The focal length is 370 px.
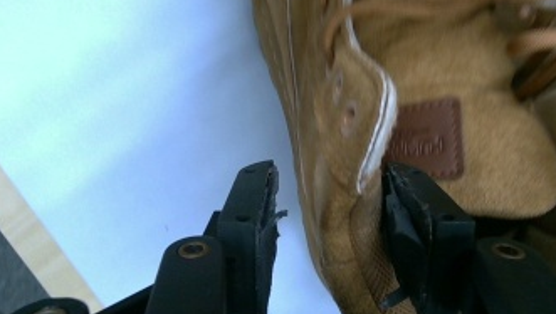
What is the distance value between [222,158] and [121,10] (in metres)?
0.11

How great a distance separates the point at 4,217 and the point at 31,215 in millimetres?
17

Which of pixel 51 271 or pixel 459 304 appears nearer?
pixel 459 304

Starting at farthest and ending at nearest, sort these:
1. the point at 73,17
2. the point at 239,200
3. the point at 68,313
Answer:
the point at 73,17, the point at 239,200, the point at 68,313

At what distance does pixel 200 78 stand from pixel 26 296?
18.1 cm

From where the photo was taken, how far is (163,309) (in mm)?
57

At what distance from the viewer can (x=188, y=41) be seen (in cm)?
23.7

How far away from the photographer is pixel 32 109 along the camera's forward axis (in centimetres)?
23.7

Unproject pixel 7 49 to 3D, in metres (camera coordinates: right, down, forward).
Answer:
(-0.166, -0.066, 0.237)

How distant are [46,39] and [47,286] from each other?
15.6cm

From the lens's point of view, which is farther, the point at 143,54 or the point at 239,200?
the point at 143,54

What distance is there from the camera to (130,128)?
0.778 feet

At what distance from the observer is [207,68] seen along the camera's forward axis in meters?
0.24

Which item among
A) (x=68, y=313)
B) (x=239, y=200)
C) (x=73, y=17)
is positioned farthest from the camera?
(x=73, y=17)

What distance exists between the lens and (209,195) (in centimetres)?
23.7

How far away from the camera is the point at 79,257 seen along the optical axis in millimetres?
237

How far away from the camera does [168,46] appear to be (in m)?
0.24

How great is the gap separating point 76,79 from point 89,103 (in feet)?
0.05

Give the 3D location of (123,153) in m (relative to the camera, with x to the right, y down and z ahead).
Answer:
(-0.098, -0.002, 0.237)

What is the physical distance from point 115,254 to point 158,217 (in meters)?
0.04

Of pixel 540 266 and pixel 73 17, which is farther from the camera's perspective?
pixel 73 17

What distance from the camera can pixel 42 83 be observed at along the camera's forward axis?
0.778 feet

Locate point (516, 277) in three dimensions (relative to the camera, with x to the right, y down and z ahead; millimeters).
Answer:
(42, 21, 61)
